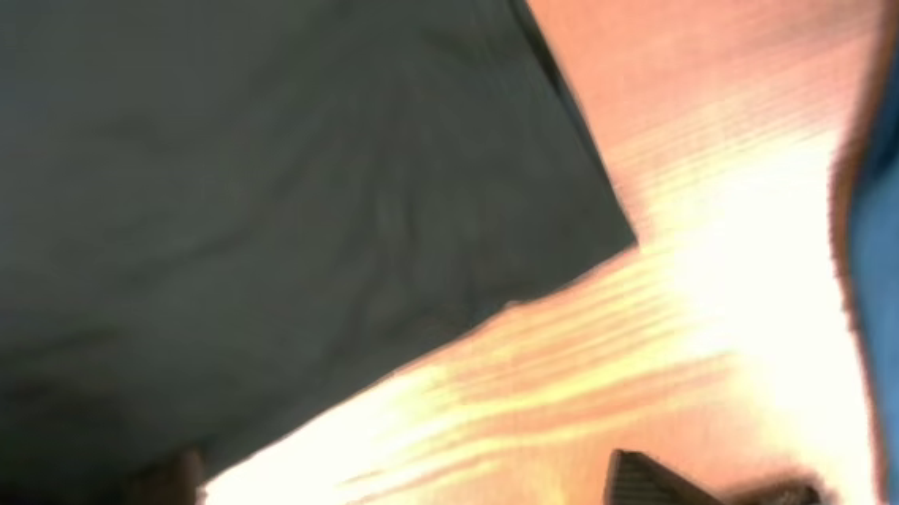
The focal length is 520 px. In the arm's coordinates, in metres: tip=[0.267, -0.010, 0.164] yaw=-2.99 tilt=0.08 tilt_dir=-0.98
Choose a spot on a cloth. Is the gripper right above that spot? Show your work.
Cloth: at (890, 198)
Spot straight below the gripper: (431, 232)
Error right in the image ≈ 0.214 m
Error up in the image ≈ 0.021 m
Image right, in the arm's axes = (cos(yaw), sin(yaw)) = (cos(-2.99), sin(-2.99)) = (-0.989, -0.151)
Image up, in the arm's axes = (-sin(yaw), cos(yaw)) = (0.151, -0.989)
Move = error right · image right + error up · image up = 0.214 · (-0.989, -0.151) + 0.021 · (0.151, -0.989) = (-0.208, -0.053) m
Goal = tip + move = (0.267, -0.010) + (-0.208, -0.053) = (0.059, -0.063) m
Length of the move = √((-0.208)² + (-0.053)²) = 0.215 m
Lined up (within 0.02 m)? 0.215 ≥ 0.02, so no
